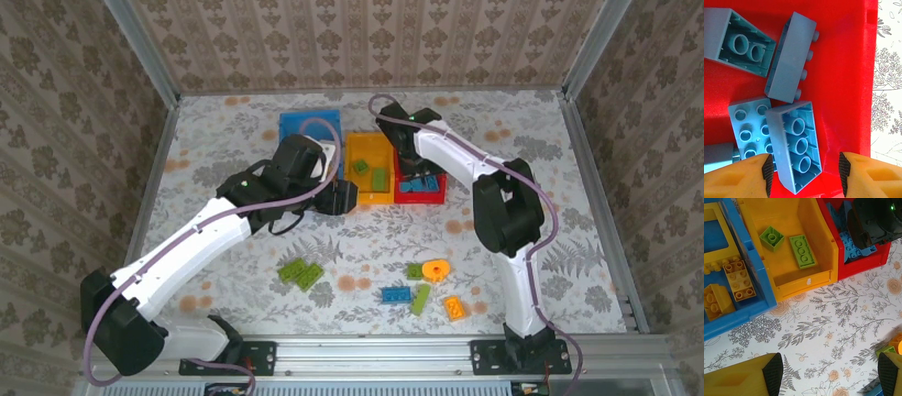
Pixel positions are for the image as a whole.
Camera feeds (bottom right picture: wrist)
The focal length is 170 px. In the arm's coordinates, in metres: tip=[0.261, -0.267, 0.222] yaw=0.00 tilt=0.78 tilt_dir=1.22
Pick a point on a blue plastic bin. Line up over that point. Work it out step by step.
Blue plastic bin: pixel (728, 323)
Where the gripper would land: (791, 350)
Offset right in the picture ≈ -0.090 m
Offset up in the picture ≈ 0.037 m
Picture right, in the arm's axes = (cos(yaw), sin(yaw)) = (cos(0.00), sin(0.00)) = (1.000, 0.000)
Picture up, in the arm's axes = (-sin(yaw), cos(yaw)) = (0.000, 1.000)
Move = offset right × picture right + offset up × picture up = -0.090 × (1.000, 0.000) + 0.037 × (0.000, 1.000) = (-0.090, 0.037) m
Target = tip + move = (0.261, -0.267) + (-0.090, 0.037) = (0.171, -0.230) m
Distance to move = √((-0.090)² + 0.037²) = 0.097 m
Already lined up (within 0.02 m)? 0.097 ≥ 0.02, so no
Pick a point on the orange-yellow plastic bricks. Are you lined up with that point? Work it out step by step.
Orange-yellow plastic bricks: pixel (738, 281)
Where the gripper would land: (791, 350)
Offset right in the picture ≈ -0.090 m
Offset up in the picture ≈ 0.108 m
Picture right, in the arm's axes = (cos(yaw), sin(yaw)) = (cos(0.00), sin(0.00)) = (1.000, 0.000)
Picture up, in the arm's axes = (-sin(yaw), cos(yaw)) = (0.000, 1.000)
Move = offset right × picture right + offset up × picture up = -0.090 × (1.000, 0.000) + 0.108 × (0.000, 1.000) = (-0.090, 0.108) m
Target = tip + move = (0.261, -0.267) + (-0.090, 0.108) = (0.171, -0.159) m
Distance to move = √((-0.090)² + 0.108²) = 0.141 m
Lined up (within 0.02 m)? 0.141 ≥ 0.02, so no
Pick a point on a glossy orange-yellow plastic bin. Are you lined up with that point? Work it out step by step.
Glossy orange-yellow plastic bin: pixel (796, 281)
Where the gripper would land: (791, 350)
Offset right in the picture ≈ -0.002 m
Offset up in the picture ≈ 0.108 m
Picture right, in the arm's axes = (cos(yaw), sin(yaw)) = (cos(0.00), sin(0.00)) = (1.000, 0.000)
Picture up, in the arm's axes = (-sin(yaw), cos(yaw)) = (0.000, 1.000)
Move = offset right × picture right + offset up × picture up = -0.002 × (1.000, 0.000) + 0.108 × (0.000, 1.000) = (-0.002, 0.108) m
Target = tip + move = (0.261, -0.267) + (-0.002, 0.108) = (0.259, -0.159) m
Distance to move = √((-0.002)² + 0.108²) = 0.108 m
Lined up (within 0.02 m)? 0.108 ≥ 0.02, so no
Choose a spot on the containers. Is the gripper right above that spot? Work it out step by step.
Containers: pixel (804, 285)
Where the gripper would land: (791, 350)
Offset right in the picture ≈ 0.012 m
Offset up in the picture ≈ 0.106 m
Picture right, in the arm's axes = (cos(yaw), sin(yaw)) = (cos(0.00), sin(0.00)) = (1.000, 0.000)
Picture up, in the arm's axes = (-sin(yaw), cos(yaw)) = (0.000, 1.000)
Move = offset right × picture right + offset up × picture up = 0.012 × (1.000, 0.000) + 0.106 × (0.000, 1.000) = (0.012, 0.106) m
Target = tip + move = (0.261, -0.267) + (0.012, 0.106) = (0.273, -0.161) m
Distance to move = √(0.012² + 0.106²) = 0.107 m
Lined up (within 0.02 m)? 0.107 ≥ 0.02, so no
